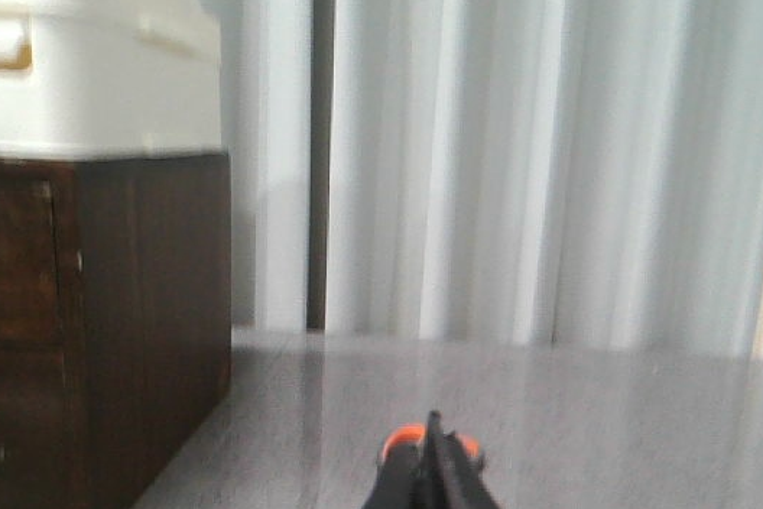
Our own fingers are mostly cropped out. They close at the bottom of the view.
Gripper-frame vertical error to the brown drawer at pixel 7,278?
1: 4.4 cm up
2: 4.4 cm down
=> 2: 4.4 cm down
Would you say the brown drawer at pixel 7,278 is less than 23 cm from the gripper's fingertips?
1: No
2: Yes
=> 1: No
